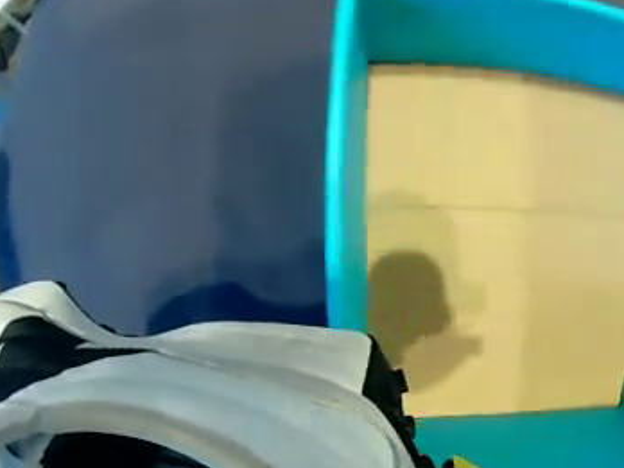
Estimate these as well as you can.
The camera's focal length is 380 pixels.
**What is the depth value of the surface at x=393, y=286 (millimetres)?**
Roughly 339 millimetres from the viewpoint.

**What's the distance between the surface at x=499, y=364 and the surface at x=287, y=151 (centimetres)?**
Around 29.4 centimetres.

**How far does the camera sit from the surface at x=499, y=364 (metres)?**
I'd say 0.314 metres.

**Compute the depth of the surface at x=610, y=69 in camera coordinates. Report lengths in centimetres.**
Roughly 24.6 centimetres from the viewpoint.

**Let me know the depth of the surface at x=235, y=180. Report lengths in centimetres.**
Roughly 37.8 centimetres.

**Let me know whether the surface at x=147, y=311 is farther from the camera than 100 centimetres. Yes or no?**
no

